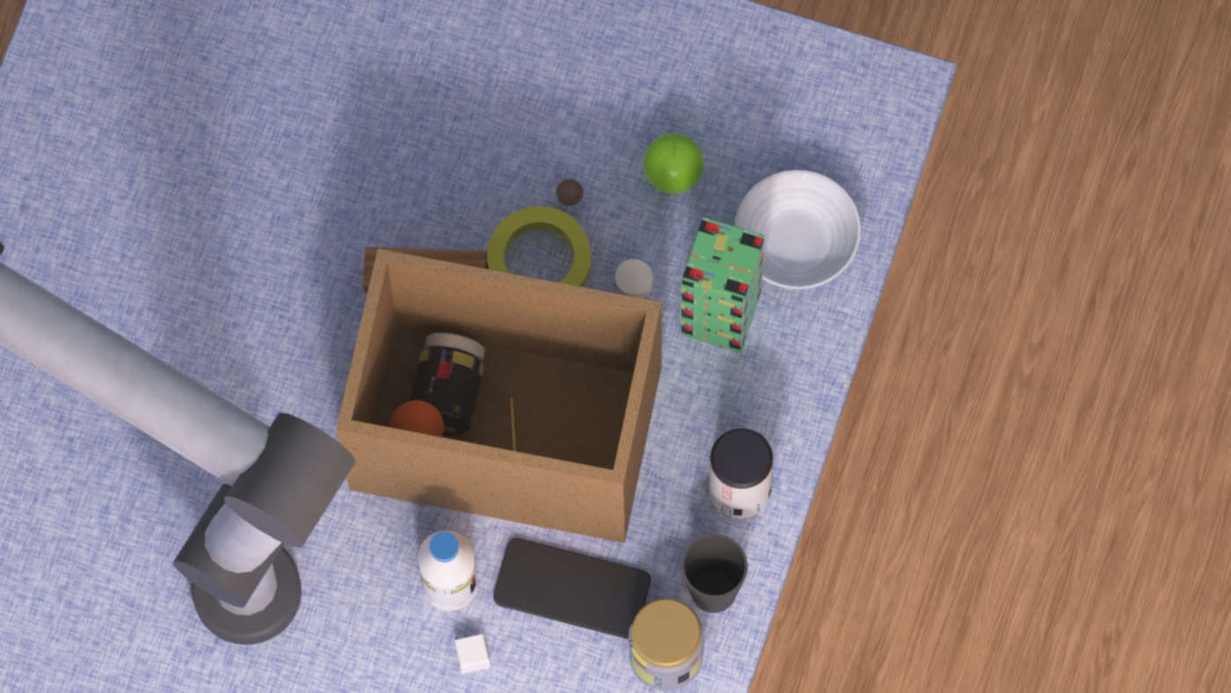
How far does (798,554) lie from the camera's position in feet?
20.198

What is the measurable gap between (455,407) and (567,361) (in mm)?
152

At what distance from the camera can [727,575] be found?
17.015 feet

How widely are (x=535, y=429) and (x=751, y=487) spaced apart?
27.3 cm

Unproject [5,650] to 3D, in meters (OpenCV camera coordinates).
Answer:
(-0.644, 0.321, 5.173)

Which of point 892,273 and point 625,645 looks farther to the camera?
point 892,273

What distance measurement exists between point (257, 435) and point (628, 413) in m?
0.551

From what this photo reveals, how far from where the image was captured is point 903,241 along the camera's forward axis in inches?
247.41

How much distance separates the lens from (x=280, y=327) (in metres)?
5.282

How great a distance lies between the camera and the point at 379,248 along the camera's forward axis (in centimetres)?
528.3

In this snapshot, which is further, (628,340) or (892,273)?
(892,273)

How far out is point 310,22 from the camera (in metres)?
5.391

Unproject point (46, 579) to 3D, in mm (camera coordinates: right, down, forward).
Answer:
(-604, 247, 5197)

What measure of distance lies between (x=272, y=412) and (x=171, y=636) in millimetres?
267

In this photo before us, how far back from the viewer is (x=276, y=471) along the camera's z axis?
14.972 ft

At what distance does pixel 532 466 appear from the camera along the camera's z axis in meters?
5.001
